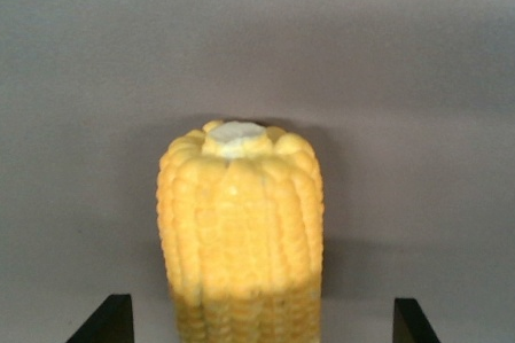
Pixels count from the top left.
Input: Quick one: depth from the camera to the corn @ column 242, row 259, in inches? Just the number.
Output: 4.6
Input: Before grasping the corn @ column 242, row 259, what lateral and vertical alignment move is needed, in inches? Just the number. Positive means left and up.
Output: (+0.2, +1.4)
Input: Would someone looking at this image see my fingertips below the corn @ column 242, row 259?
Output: yes
